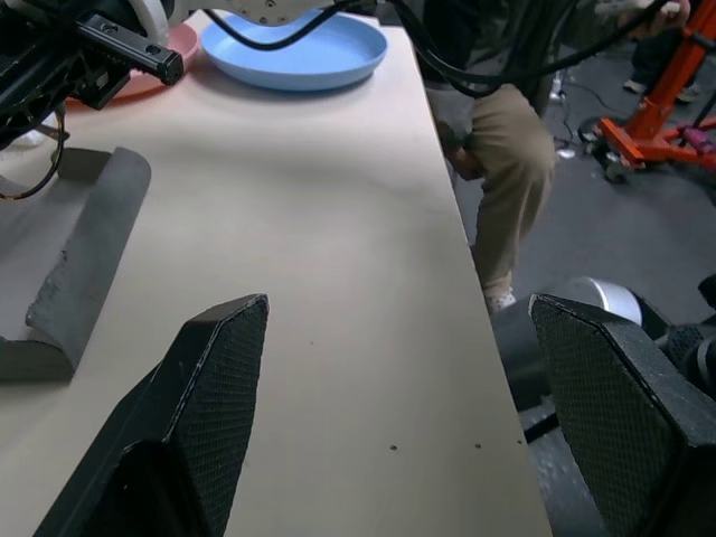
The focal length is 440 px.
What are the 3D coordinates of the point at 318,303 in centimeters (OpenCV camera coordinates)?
(-2.2, 1.8, 23.9)

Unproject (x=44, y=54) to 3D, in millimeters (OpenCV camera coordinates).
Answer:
(-128, -88, 176)

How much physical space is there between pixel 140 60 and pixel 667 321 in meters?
0.42

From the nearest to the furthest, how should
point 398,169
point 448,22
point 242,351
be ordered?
point 242,351
point 398,169
point 448,22

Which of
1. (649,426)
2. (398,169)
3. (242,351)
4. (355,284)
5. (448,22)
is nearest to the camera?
(649,426)

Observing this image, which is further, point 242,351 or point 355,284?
point 355,284

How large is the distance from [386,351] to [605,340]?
0.15m

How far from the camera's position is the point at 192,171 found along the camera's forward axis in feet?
1.03

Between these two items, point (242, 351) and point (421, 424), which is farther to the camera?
point (421, 424)

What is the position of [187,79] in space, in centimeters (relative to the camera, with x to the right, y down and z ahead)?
(-16.5, -18.4, 42.0)

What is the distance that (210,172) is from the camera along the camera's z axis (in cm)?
31.5

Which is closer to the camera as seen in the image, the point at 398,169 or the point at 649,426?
the point at 649,426

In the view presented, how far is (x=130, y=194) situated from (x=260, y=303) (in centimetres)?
21.1

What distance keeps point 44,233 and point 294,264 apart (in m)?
0.15

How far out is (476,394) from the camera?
20.7cm

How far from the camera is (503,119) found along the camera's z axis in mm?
971

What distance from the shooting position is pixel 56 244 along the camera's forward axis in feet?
0.84

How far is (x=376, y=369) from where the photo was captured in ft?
0.70

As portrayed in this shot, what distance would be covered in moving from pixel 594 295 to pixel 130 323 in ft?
1.20

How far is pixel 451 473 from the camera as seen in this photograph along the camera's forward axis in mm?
179

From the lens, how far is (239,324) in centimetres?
8.6

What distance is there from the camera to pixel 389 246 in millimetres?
276

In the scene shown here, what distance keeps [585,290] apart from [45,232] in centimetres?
42.1
